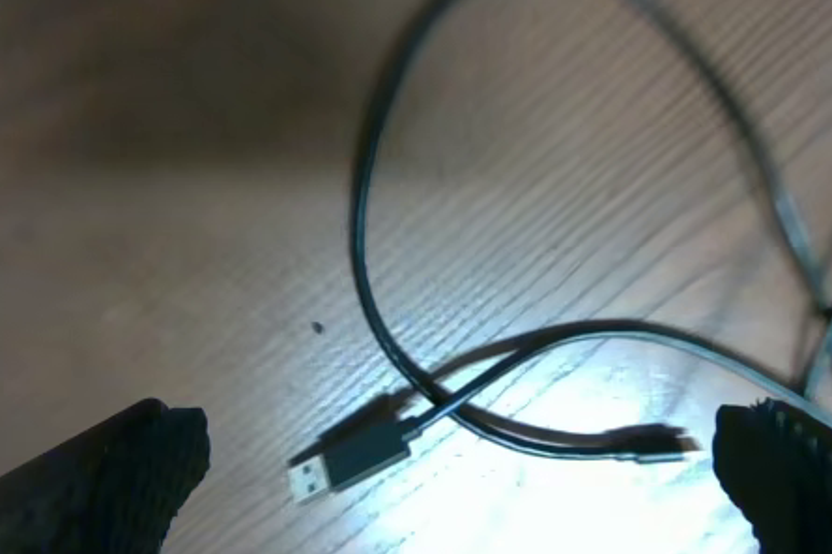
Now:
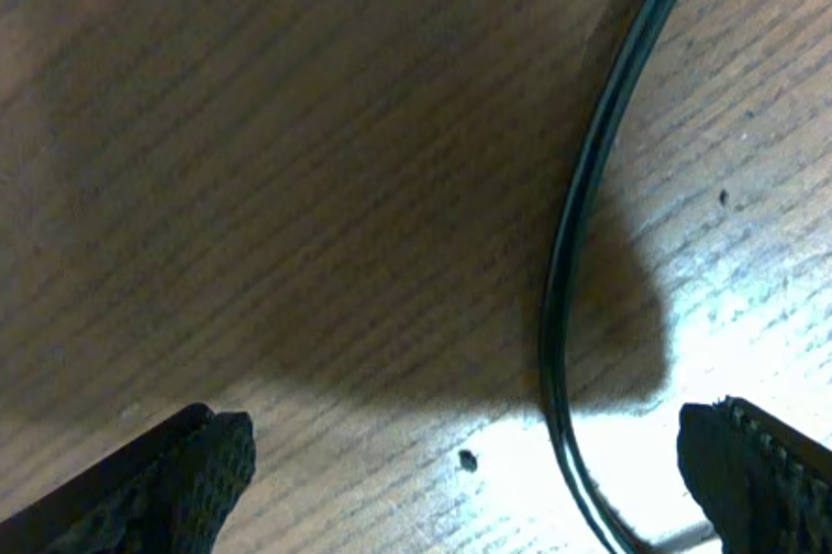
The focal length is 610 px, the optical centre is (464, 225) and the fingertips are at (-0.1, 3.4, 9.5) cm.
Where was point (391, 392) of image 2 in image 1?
[270, 290]
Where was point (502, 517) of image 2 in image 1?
[341, 365]
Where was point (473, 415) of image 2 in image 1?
[317, 299]
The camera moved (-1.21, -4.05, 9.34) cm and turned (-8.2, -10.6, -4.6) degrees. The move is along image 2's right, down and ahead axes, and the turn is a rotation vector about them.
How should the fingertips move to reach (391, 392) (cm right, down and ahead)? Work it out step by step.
Match in image 1: (270, 290)
Lens distortion: small
With the camera's turn undone = (270, 290) rotated by (8.2, 10.6, 4.6) degrees = (388, 191)
Disparity in y = 191 - 392 = -201 px
Pixels from centre = 191 - 225 = -34 px
Depth = (focal length * move down - pixels from centre * move ahead) / disparity = (610 * (-4.05) - (-34) * 9.34) / (-201) = (-2470.5 - (-317.56)) / (-201) = -2152.94 / (-201) = 10.7 cm
Right of the camera = (x - centre x) * depth / focal length = (391 - 464) * 10.7 / 610 = -1.3 cm
Down from the camera = (y - centre y) * depth / focal length = (392 - 225) * 10.7 / 610 = 2.9 cm
Offset = (right, down, depth) - fingertips = (-1.3, 2.9, 10.7) - (-0.1, 3.4, 9.5) = (-1.2, -0.5, 1.2) cm
If I closed now, would that point be between the fingertips? maybe
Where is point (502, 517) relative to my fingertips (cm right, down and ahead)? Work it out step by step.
Match in image 1: (341, 365)
Lens distortion: small
With the camera's turn undone = (341, 365) rotated by (8.2, 10.6, 4.6) degrees = (450, 268)
Disparity in y = 268 - 517 = -249 px
Pixels from centre = 268 - 225 = 43 px
Depth = (focal length * move down - pixels from centre * move ahead) / disparity = (610 * (-4.05) - 43 * 9.34) / (-249) = (-2470.5 - 401.62) / (-249) = -2872.12 / (-249) = 11.5 cm
Right of the camera = (x - centre x) * depth / focal length = (502 - 464) * 11.5 / 610 = 0.7 cm
Down from the camera = (y - centre y) * depth / focal length = (517 - 225) * 11.5 / 610 = 5.5 cm
Offset = (right, down, depth) - fingertips = (0.7, 5.5, 11.5) - (-0.1, 3.4, 9.5) = (0.8, 2.1, 2.0) cm
If I closed now, would that point be between the fingertips? no
